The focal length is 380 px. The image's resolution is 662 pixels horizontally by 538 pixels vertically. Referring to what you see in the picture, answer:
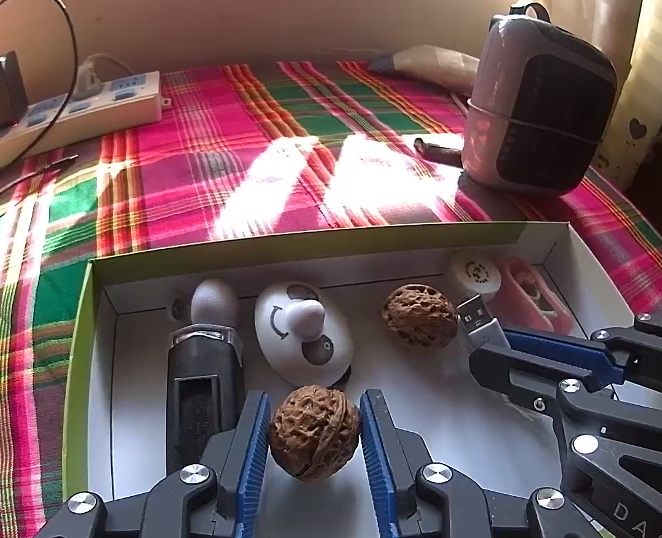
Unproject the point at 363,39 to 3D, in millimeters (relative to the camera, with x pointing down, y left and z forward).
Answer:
(-316, -47, 450)

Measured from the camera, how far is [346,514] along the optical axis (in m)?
0.11

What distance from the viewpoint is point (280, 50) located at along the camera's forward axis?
0.42 meters

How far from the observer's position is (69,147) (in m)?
0.24

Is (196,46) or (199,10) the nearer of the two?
(199,10)

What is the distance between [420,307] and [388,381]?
0.03 metres

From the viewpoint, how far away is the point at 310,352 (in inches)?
5.12

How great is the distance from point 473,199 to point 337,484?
0.670 feet

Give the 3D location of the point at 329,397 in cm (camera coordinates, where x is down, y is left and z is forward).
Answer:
(3.9, 0.0, 11.0)

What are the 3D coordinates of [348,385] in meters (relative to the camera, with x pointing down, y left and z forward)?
(0.045, -0.007, 0.141)

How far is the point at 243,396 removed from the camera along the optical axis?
0.12 m

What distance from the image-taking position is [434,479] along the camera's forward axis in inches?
2.83

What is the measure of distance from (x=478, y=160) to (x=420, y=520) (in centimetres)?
23.5

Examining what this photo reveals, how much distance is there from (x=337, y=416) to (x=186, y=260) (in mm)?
81

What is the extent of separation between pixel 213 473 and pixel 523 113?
9.78 inches

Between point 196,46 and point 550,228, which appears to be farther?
point 196,46

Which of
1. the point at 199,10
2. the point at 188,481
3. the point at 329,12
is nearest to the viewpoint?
the point at 188,481

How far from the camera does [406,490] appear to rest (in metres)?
0.07

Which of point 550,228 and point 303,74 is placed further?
point 303,74

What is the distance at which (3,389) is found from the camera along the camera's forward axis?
0.11 m

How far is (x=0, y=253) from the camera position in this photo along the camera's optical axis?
6.37 inches

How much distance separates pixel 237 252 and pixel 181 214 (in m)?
0.08

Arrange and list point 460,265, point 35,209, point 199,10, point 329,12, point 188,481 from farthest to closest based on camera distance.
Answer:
point 329,12 > point 199,10 > point 35,209 > point 460,265 > point 188,481
